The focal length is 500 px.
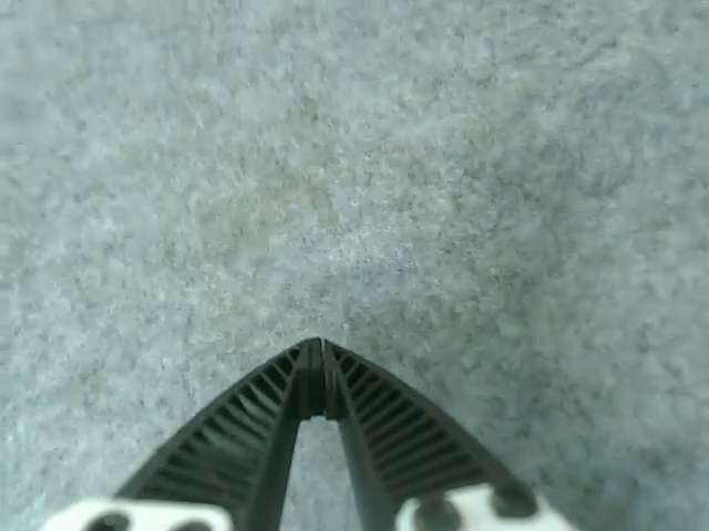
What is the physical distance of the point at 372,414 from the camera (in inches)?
4.00

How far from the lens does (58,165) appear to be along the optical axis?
221 millimetres

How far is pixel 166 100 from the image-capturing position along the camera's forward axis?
22.4cm

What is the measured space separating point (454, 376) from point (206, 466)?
93 mm

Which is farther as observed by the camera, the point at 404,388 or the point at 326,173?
the point at 326,173

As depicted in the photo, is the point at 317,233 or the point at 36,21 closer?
the point at 317,233

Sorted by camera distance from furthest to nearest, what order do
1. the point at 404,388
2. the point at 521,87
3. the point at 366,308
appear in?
the point at 521,87 > the point at 366,308 > the point at 404,388

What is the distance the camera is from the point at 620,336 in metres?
0.155

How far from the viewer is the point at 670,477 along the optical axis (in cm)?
14.0

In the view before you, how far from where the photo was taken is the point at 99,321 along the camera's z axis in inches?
7.46

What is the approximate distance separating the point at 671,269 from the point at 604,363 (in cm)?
3.9

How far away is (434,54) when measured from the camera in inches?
8.15

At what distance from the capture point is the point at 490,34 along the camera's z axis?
0.205m

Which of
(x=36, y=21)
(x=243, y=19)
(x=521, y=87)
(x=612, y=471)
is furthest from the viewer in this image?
(x=36, y=21)

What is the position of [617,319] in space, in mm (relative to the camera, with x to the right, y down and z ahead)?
(83, 16, 157)

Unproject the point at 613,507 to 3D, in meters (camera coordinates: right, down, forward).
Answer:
(0.073, 0.067, 0.139)

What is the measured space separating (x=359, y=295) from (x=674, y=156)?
0.119m

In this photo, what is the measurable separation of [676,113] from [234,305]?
6.80 inches

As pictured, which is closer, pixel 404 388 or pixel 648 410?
pixel 404 388

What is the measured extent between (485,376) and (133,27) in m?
0.231

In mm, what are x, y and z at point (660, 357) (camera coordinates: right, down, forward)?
(93, 27, 151)

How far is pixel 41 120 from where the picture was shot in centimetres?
23.4

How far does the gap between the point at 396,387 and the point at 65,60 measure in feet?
0.790
